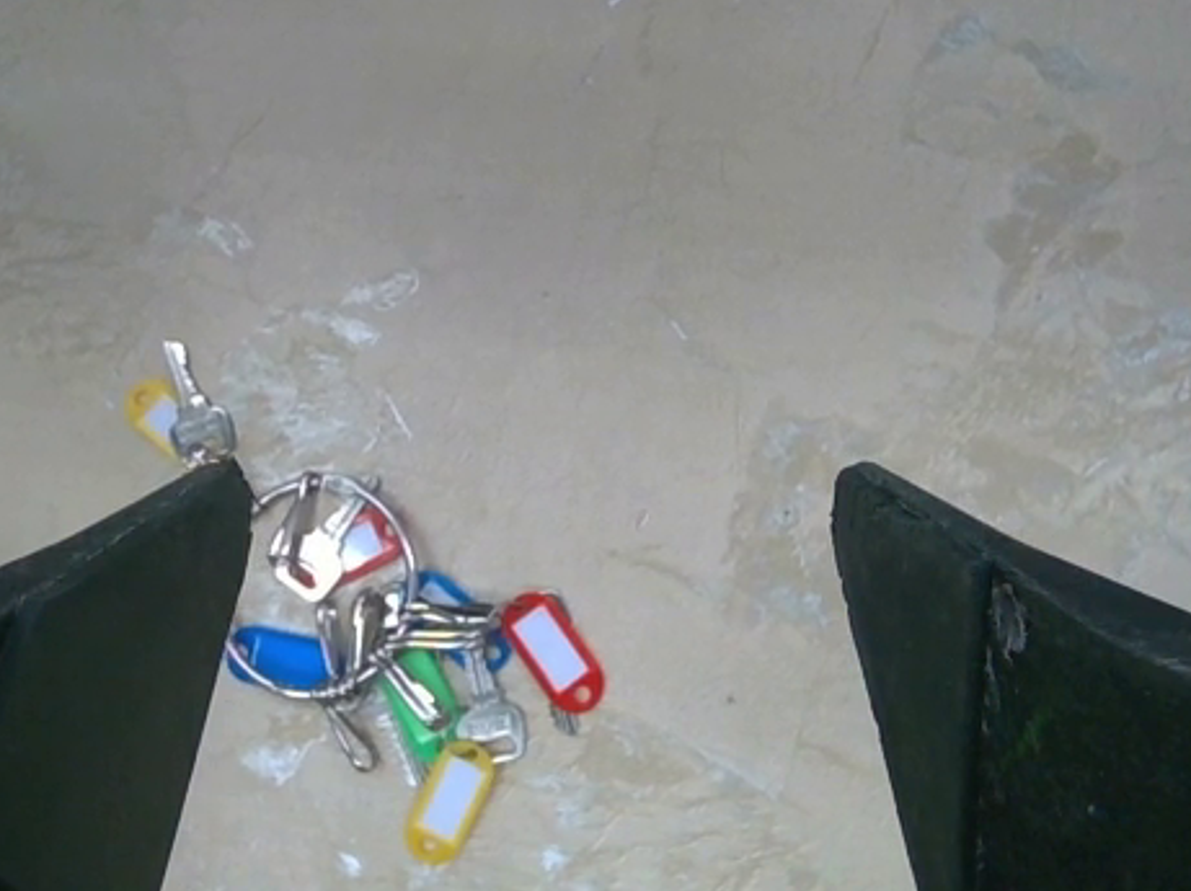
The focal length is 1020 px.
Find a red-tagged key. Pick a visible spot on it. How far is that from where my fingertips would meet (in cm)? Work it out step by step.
Where the fingertips would meet: at (526, 490), depth ≈ 15.0 cm
Red-tagged key: at (543, 634), depth ≈ 37.8 cm
Forward = object depth - fingertip depth = 37.8 - 15.0 = 22.8 cm
Right of the fingertips ≈ 0.5 cm
Down from the fingertips ≈ 7.8 cm
Straight-line distance = sqrt(forward^2 + right^2 + down^2) = sqrt(22.8^2 + 0.5^2 + 7.8^2) = 24.1 cm
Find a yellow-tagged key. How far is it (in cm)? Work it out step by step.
Pixel: (455, 788)
Opposite edges: (421, 857), (478, 744)
Size in the image = sqrt((478 - 421)^2 + (857 - 744)^2) = 127 px
Physical size ≈ 4.7 cm
Depth = focal length * physical size / size in the image = 1020 * 4.7 / 127 = 37.7 cm
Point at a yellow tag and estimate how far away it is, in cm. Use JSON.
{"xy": [151, 406], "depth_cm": 41.6}
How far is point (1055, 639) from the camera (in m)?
0.09
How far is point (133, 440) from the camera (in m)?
0.41
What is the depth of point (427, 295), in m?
0.41
